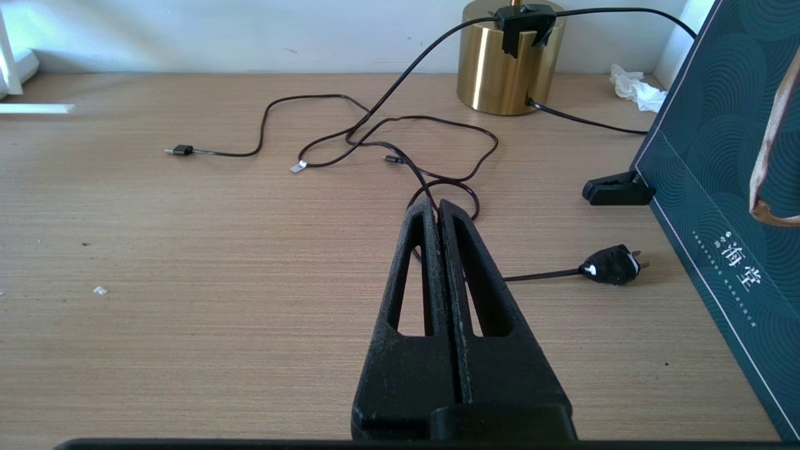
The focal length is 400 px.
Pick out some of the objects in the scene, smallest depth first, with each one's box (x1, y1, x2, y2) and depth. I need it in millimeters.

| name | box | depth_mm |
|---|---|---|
| dark teal paper bag | [632, 0, 800, 441] | 315 |
| black power plug | [579, 244, 649, 286] | 342 |
| black plastic clip | [582, 171, 656, 206] | 397 |
| black plastic clip | [494, 4, 557, 58] | 422 |
| gold metal lamp base | [457, 0, 566, 115] | 480 |
| crumpled white tissue | [609, 64, 666, 112] | 526 |

